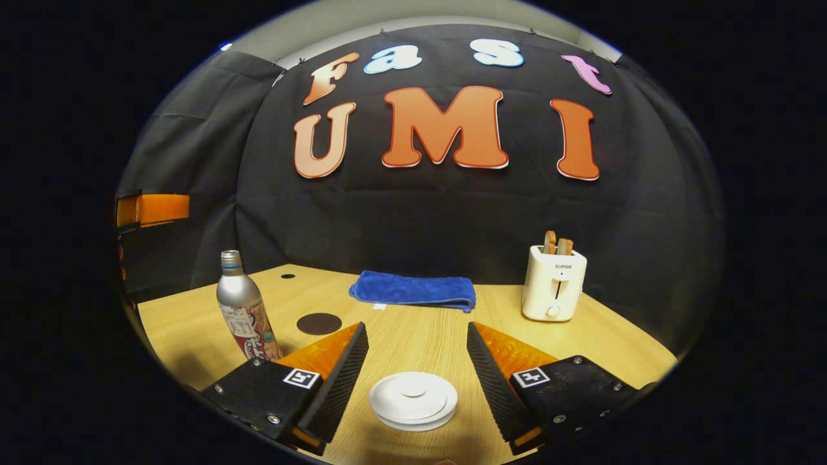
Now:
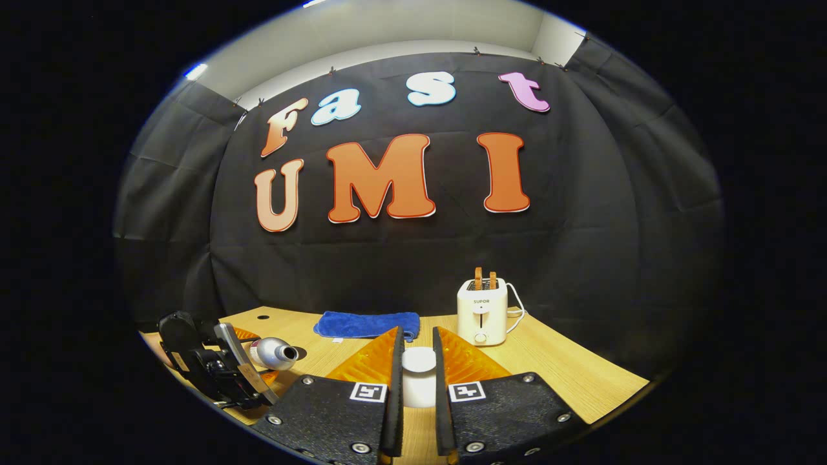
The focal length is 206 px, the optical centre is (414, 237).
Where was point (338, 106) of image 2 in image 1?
[395, 58]
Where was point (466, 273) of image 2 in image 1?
[532, 238]
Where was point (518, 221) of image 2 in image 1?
[587, 191]
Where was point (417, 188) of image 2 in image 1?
[490, 138]
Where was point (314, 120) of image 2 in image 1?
[367, 69]
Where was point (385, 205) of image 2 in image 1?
[451, 151]
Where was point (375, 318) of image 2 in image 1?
[423, 282]
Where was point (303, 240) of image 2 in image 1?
[347, 186]
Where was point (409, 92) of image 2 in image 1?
[475, 52]
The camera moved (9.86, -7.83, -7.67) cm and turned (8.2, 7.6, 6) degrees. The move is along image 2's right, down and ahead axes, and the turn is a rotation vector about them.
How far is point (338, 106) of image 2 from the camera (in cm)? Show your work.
In image 1: (395, 58)
Lens distortion: too large to triangulate
Depth by eye ≈ 64.3 cm
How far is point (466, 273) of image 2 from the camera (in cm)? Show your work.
In image 1: (532, 238)
Lens distortion: too large to triangulate
Depth by eye ≈ 63.0 cm
